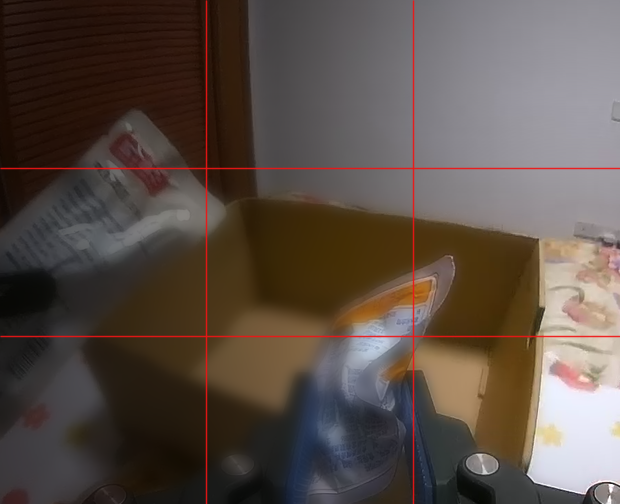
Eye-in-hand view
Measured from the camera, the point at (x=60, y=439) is 0.308 m away.
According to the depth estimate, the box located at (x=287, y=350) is 0.408 m from the camera.
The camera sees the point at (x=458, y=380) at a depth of 0.345 m.
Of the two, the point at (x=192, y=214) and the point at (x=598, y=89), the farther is the point at (x=598, y=89).
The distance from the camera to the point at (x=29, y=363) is 0.151 m.
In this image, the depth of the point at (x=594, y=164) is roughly 1.605 m.
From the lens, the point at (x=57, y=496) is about 0.254 m away.
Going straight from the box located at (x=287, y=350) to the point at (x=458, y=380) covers 0.165 m.
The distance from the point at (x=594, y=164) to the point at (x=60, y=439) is 2.085 m.
